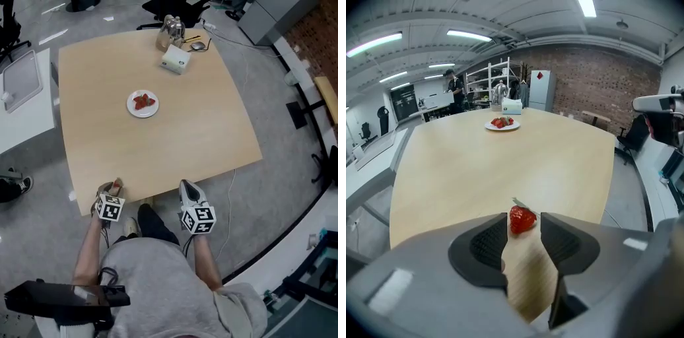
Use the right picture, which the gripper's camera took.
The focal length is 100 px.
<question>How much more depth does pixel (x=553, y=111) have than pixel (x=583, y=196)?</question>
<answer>About 8.2 ft.</answer>
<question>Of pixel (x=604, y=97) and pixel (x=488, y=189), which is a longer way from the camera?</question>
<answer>Looks like pixel (x=604, y=97).</answer>
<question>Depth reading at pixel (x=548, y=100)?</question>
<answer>About 7.3 ft.</answer>
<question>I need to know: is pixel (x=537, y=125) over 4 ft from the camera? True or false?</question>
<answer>False.</answer>
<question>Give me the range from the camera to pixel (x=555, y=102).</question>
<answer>Somewhere near 8.0 ft.</answer>
